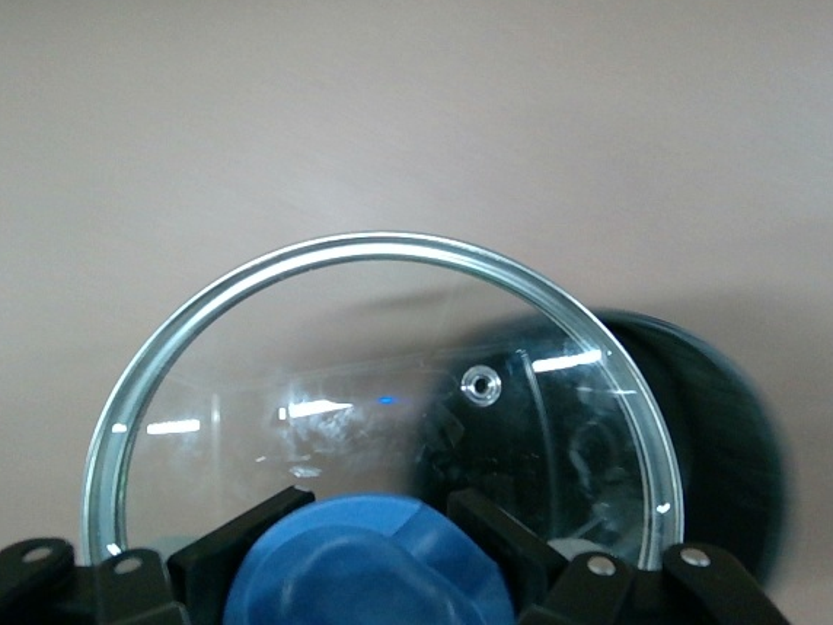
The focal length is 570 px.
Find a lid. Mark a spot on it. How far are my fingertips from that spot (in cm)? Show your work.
Where the fingertips would meet: pixel (384, 495), depth ≈ 16.4 cm
Lid: pixel (471, 398), depth ≈ 22.9 cm
Ahead = object depth − fingertip depth = 22.9 − 16.4 = 6.5 cm
Right of the fingertips ≈ 3.1 cm
Down from the fingertips ≈ -1.5 cm
Distance = √(ahead² + right² + down²) = √(6.5² + 3.1² + (-1.5)²) = 7.4 cm
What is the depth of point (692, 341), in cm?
26.1
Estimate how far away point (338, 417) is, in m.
0.284
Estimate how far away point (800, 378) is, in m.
0.321
